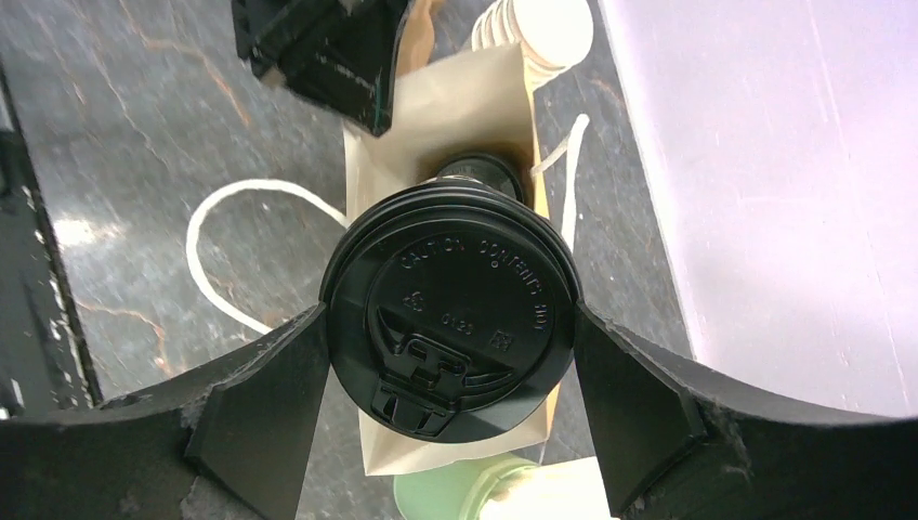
What is the current distance between the fingertips and the brown paper bag located at (463,100), in millimetres? Answer in JSON.

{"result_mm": 169}

